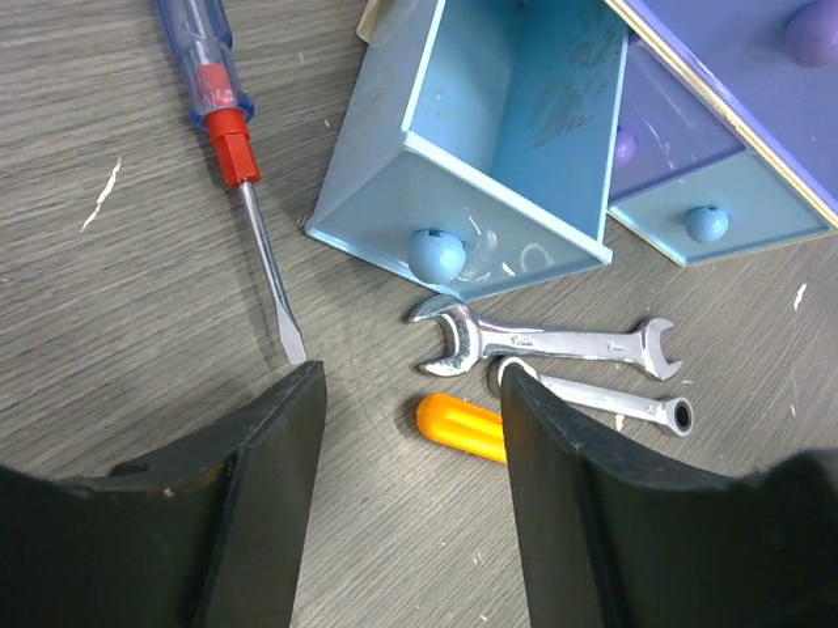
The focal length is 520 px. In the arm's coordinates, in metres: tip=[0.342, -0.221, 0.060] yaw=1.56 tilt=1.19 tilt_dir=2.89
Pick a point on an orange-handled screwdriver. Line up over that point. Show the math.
Orange-handled screwdriver: pixel (458, 428)
Spot straight below the gripper: (351, 387)
Error right in the picture ≈ 0.037 m
Error up in the picture ≈ -0.015 m
Picture right, in the arm's axes = (cos(yaw), sin(yaw)) = (cos(1.56), sin(1.56)) = (0.011, 1.000)
Picture up, in the arm's axes = (-sin(yaw), cos(yaw)) = (-1.000, 0.011)
Move = error right · picture right + error up · picture up = 0.037 · (0.011, 1.000) + (-0.015) · (-1.000, 0.011) = (0.015, 0.037) m
Goal = tip + move = (0.342, -0.221) + (0.015, 0.037) = (0.357, -0.184) m
Distance to move = √(0.015² + 0.037²) = 0.040 m
Already lined up (within 0.02 m)? 0.040 ≥ 0.02, so no
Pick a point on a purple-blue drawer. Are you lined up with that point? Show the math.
Purple-blue drawer: pixel (733, 105)
Spot straight below the gripper: (351, 387)
Error right in the picture ≈ 0.115 m
Error up in the picture ≈ 0.105 m
Picture right, in the arm's axes = (cos(yaw), sin(yaw)) = (cos(1.56), sin(1.56)) = (0.011, 1.000)
Picture up, in the arm's axes = (-sin(yaw), cos(yaw)) = (-1.000, 0.011)
Move = error right · picture right + error up · picture up = 0.115 · (0.011, 1.000) + 0.105 · (-1.000, 0.011) = (-0.104, 0.116) m
Goal = tip + move = (0.342, -0.221) + (-0.104, 0.116) = (0.238, -0.105) m
Distance to move = √((-0.104)² + 0.116²) = 0.156 m
Lined up (within 0.02 m)? 0.156 ≥ 0.02, so no
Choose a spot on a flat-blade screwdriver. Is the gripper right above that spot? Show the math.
Flat-blade screwdriver: pixel (216, 92)
Spot straight below the gripper: (351, 387)
Error right in the picture ≈ -0.058 m
Error up in the picture ≈ 0.087 m
Picture right, in the arm's axes = (cos(yaw), sin(yaw)) = (cos(1.56), sin(1.56)) = (0.011, 1.000)
Picture up, in the arm's axes = (-sin(yaw), cos(yaw)) = (-1.000, 0.011)
Move = error right · picture right + error up · picture up = -0.058 · (0.011, 1.000) + 0.087 · (-1.000, 0.011) = (-0.088, -0.057) m
Goal = tip + move = (0.342, -0.221) + (-0.088, -0.057) = (0.254, -0.278) m
Distance to move = √((-0.088)² + (-0.057)²) = 0.105 m
Lined up (within 0.02 m)? 0.105 ≥ 0.02, so no
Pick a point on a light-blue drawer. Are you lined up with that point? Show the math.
Light-blue drawer: pixel (511, 118)
Spot straight below the gripper: (351, 387)
Error right in the picture ≈ 0.065 m
Error up in the picture ≈ 0.122 m
Picture right, in the arm's axes = (cos(yaw), sin(yaw)) = (cos(1.56), sin(1.56)) = (0.011, 1.000)
Picture up, in the arm's axes = (-sin(yaw), cos(yaw)) = (-1.000, 0.011)
Move = error right · picture right + error up · picture up = 0.065 · (0.011, 1.000) + 0.122 · (-1.000, 0.011) = (-0.121, 0.066) m
Goal = tip + move = (0.342, -0.221) + (-0.121, 0.066) = (0.221, -0.155) m
Distance to move = √((-0.121)² + 0.066²) = 0.138 m
Lined up (within 0.02 m)? 0.138 ≥ 0.02, so no
